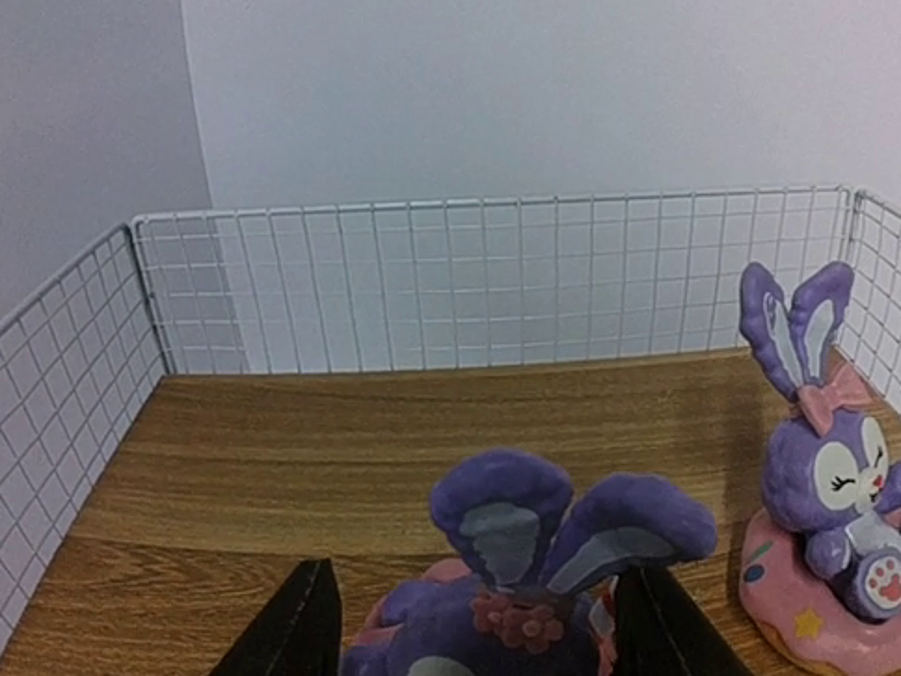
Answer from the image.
**How much should the end effector move right or left, up or down, and forward or back to get to the purple ear at 497,505 in metres?**
Looks like 0.003 metres right, 0.030 metres up and 0.008 metres back.

**How far should the hand move laterally to line up with the bunny at 833,485 in metres?**
Best guess: 0.080 metres right.

**how far ahead along the gripper direction is the bunny at 833,485
Give it in metres.**
0.027 metres in the pointing direction.

